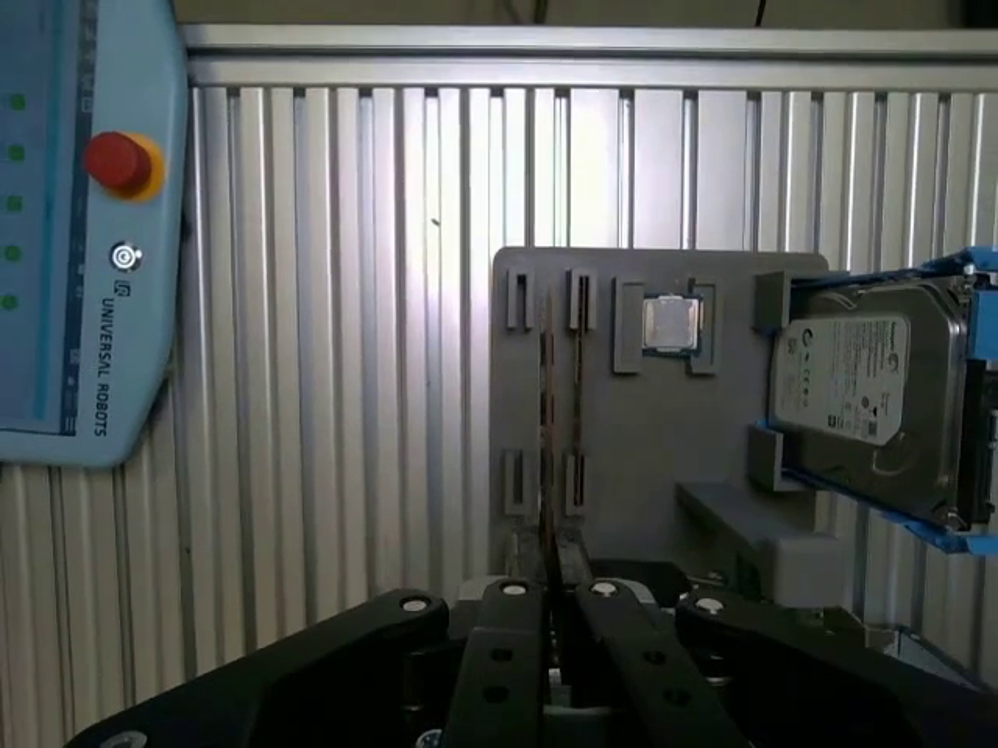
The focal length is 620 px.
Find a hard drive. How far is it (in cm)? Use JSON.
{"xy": [881, 404], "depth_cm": 27.3}
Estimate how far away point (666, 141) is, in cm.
37.4
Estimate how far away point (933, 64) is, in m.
0.373
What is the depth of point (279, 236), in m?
0.374
